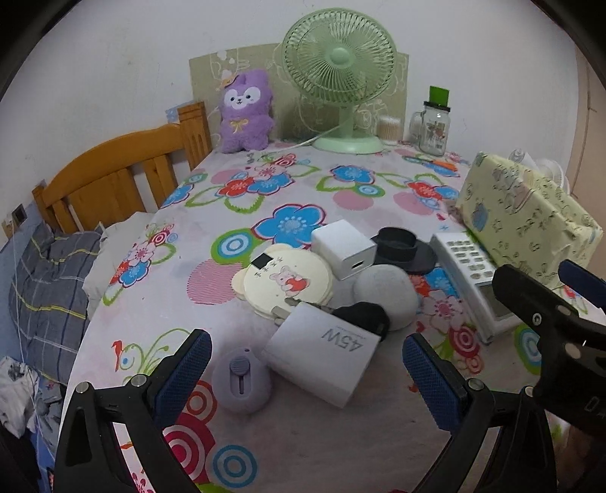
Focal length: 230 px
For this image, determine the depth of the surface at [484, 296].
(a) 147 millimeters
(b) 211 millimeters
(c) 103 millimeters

a

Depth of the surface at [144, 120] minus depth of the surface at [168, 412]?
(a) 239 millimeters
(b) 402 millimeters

b

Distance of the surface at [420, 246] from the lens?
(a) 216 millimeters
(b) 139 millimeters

a

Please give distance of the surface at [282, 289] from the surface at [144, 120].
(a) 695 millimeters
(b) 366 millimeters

a

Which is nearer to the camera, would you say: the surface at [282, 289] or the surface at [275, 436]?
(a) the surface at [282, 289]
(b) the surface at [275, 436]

b

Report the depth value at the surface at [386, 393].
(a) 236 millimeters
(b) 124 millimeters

b

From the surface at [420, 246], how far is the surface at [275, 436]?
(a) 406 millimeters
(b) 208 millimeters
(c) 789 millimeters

b

